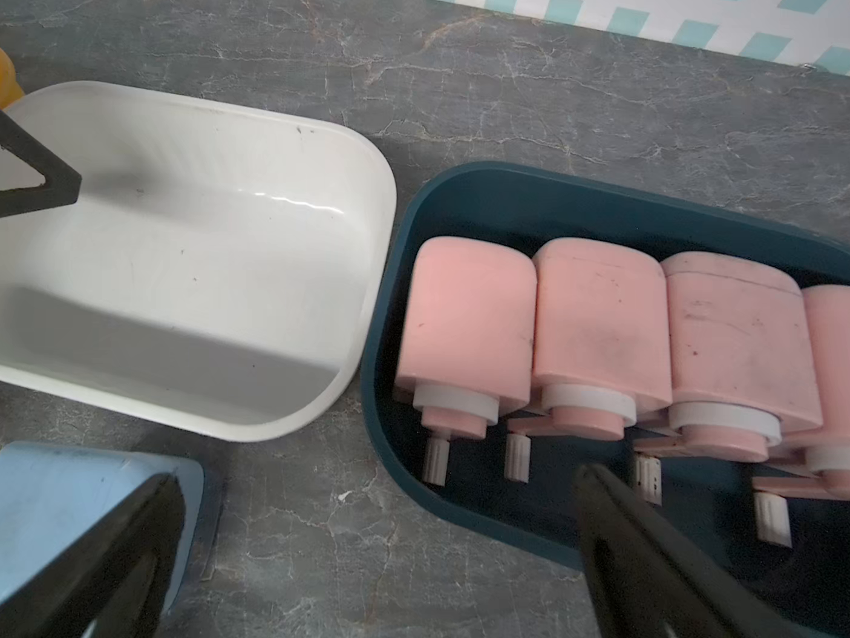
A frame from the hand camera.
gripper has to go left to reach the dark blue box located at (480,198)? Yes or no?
No
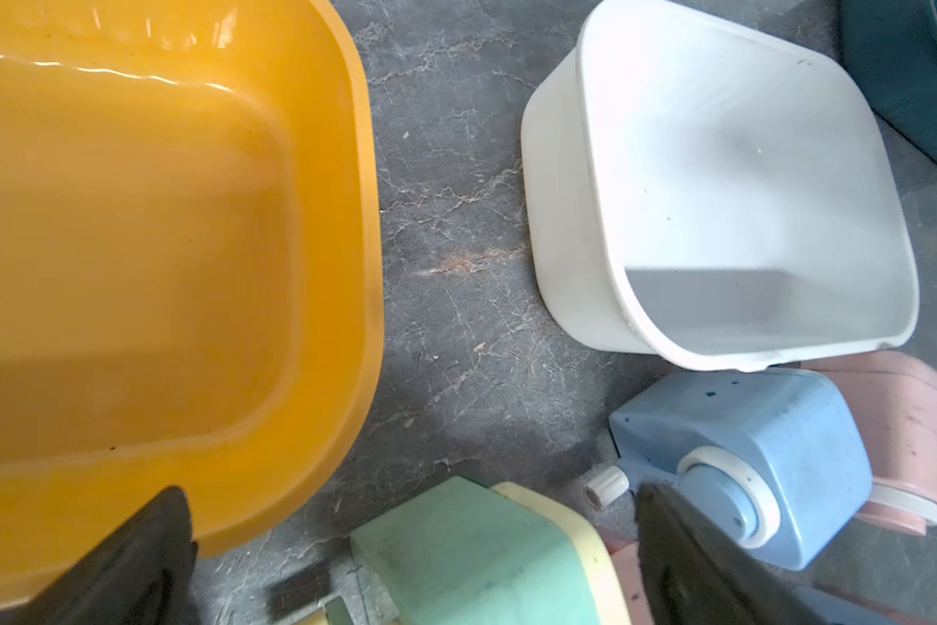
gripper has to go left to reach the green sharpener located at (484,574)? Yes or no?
No
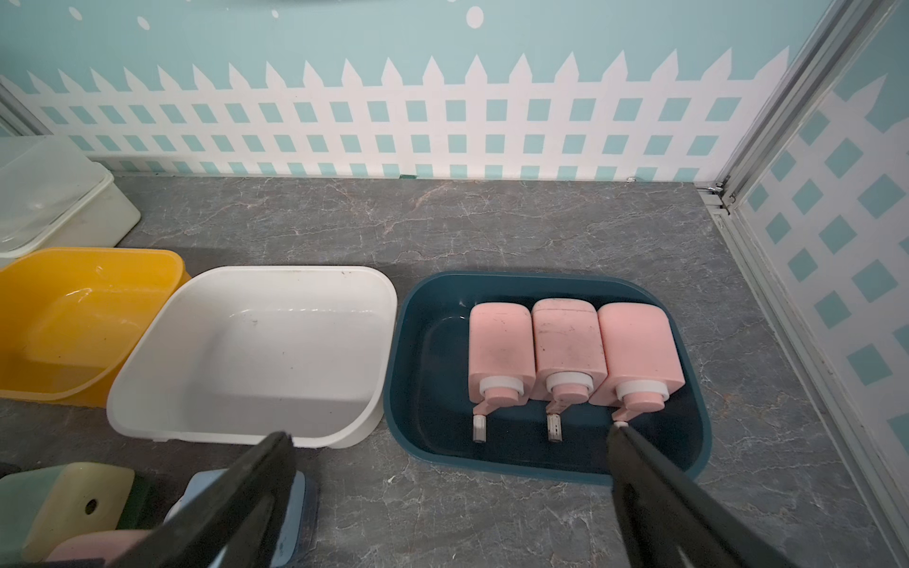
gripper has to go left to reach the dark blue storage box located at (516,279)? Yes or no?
No
